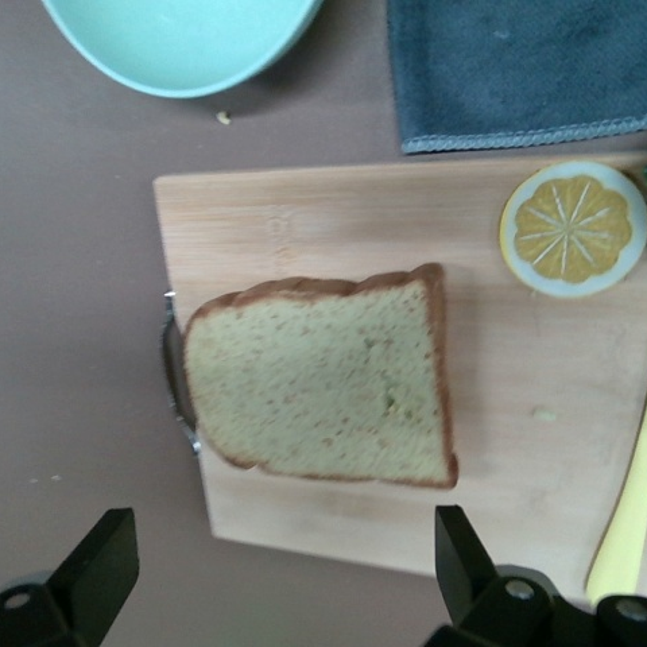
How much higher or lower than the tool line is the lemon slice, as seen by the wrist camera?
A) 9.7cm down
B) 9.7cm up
B
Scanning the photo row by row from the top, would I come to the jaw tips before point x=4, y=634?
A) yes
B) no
A
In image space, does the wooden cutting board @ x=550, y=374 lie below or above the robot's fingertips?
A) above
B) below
A
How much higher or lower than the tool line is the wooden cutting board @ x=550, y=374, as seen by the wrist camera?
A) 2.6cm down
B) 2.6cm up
B
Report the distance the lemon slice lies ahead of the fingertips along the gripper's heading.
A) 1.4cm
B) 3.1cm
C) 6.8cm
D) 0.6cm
C
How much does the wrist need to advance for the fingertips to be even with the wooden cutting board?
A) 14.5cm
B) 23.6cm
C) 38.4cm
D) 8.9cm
D
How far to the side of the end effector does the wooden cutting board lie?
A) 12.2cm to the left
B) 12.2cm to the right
B
